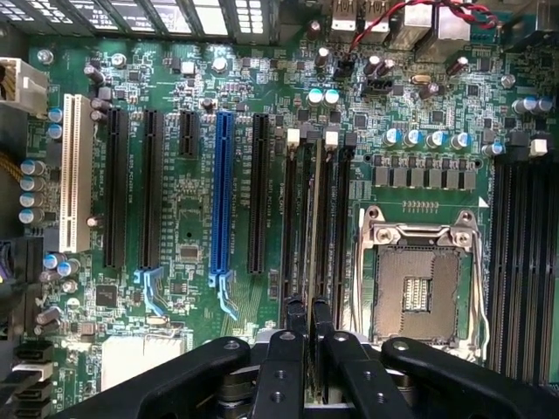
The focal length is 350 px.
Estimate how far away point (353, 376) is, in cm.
8.5
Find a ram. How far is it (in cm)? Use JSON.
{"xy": [313, 226], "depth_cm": 19.2}
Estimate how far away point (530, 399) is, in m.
0.076
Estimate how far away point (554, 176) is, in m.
0.200
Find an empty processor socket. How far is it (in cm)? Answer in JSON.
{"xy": [418, 279], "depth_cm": 20.1}
